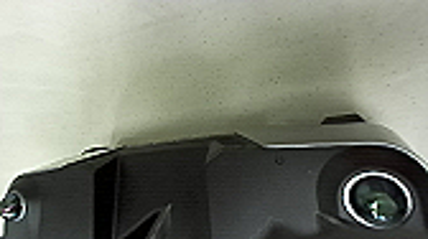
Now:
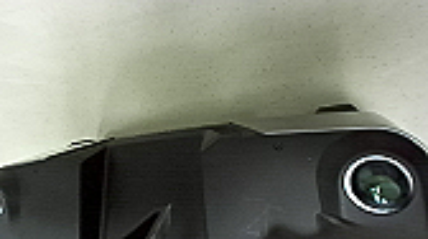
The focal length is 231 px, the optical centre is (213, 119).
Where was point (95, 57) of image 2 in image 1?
[109, 67]
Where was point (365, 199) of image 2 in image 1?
[363, 214]
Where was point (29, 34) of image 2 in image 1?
[48, 46]
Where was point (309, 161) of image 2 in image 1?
[309, 174]
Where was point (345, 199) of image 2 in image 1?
[345, 213]
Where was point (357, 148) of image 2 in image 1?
[357, 163]
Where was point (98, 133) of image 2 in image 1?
[111, 140]
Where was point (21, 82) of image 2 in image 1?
[41, 91]
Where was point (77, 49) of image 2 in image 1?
[92, 60]
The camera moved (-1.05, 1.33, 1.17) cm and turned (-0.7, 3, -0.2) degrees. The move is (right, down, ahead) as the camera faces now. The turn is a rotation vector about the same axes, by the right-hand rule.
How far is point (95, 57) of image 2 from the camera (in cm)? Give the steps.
In image 1: (109, 67)
Lens distortion: small
Corrected for the turn = (109, 67) rotated by (0.7, -3, 0.2) degrees = (94, 62)
Shift in y = 62 - 57 = 5 px, too small to triangulate
Estimated depth ~ 67.7 cm
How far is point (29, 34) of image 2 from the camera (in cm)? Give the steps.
In image 1: (48, 46)
Lens distortion: small
Corrected for the turn = (48, 46) rotated by (0.7, -3, 0.2) degrees = (29, 39)
Shift in y = 39 - 34 = 5 px, too small to triangulate
Estimated depth ~ 76.1 cm
